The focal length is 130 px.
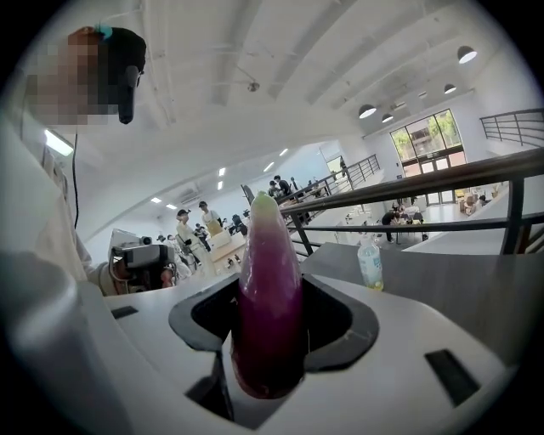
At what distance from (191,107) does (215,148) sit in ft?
3.381

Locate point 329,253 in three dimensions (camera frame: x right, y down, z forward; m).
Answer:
(0.328, 0.225, 0.679)

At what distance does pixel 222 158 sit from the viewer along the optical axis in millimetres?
2503

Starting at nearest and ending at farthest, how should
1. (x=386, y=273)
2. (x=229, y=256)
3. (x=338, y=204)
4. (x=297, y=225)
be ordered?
(x=386, y=273), (x=338, y=204), (x=297, y=225), (x=229, y=256)

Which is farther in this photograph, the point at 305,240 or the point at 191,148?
the point at 191,148

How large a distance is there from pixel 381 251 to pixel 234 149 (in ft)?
9.840

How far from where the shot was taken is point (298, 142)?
3.357 m

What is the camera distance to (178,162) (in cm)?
210.2

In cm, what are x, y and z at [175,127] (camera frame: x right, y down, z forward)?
(-201.3, -183.0, 201.2)

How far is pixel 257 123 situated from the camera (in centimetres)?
283.1

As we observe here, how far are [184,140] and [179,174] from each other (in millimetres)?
754

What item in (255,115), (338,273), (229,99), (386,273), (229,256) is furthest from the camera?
(255,115)

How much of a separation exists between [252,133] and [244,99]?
911 millimetres

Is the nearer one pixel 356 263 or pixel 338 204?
pixel 356 263

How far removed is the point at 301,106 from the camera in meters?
3.354

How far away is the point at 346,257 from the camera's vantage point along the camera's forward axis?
58.0 centimetres

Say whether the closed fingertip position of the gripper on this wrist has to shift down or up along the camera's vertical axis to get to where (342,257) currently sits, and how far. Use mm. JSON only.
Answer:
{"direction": "down", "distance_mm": 170}

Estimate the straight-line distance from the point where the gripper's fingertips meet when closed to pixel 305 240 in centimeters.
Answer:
119.6

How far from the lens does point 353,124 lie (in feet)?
14.713

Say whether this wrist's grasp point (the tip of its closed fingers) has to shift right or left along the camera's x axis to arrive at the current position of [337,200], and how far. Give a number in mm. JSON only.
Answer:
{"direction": "right", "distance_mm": 400}

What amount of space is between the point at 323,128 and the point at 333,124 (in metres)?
0.729

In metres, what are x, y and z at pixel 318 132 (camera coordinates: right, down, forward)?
(1.525, -2.687, 3.656)

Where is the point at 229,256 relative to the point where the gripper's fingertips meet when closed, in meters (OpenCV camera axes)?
(-0.567, 0.526, 1.572)

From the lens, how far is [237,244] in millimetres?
1936

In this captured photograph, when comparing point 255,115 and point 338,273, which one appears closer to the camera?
point 338,273

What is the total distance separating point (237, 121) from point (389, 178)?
278.33 inches

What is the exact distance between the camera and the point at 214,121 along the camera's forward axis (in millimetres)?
2384
